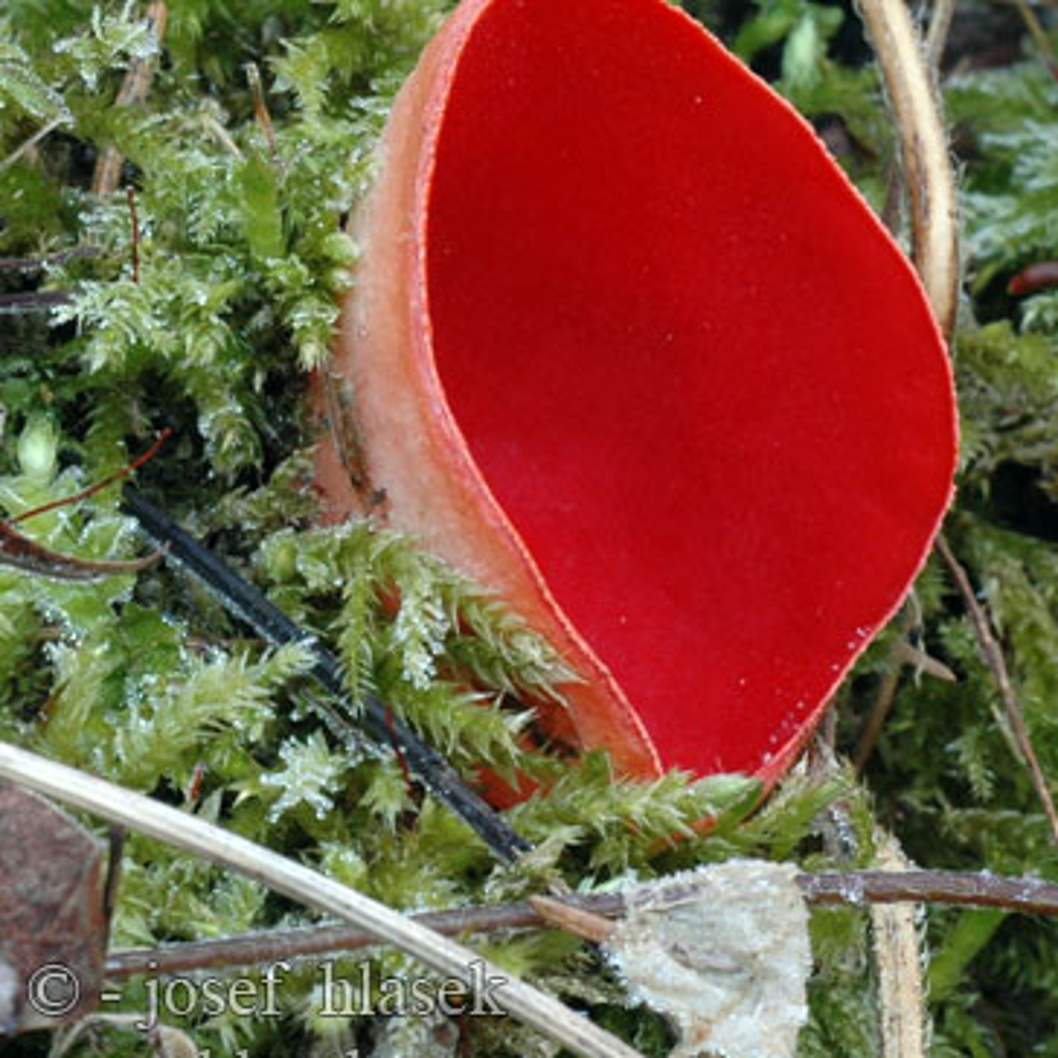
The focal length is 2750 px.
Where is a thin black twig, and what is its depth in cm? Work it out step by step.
Position in the image: (326, 675)
Endpoints: (123, 492), (521, 853)
Apparent size = √((521 - 123)² + (853 - 492)²) = 537 px
Real size ≈ 2.4 cm
Distance = focal length × real size / apparent size = 2750 × 2.4 / 537 = 12.3 cm
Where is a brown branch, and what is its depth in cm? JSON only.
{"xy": [1027, 751], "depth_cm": 13.8}
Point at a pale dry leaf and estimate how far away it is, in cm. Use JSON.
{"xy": [722, 963], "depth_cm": 11.6}
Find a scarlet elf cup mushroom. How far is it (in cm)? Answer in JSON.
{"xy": [640, 367], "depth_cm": 14.2}
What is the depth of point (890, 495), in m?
0.135
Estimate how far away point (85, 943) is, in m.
0.108
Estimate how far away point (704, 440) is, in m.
0.142
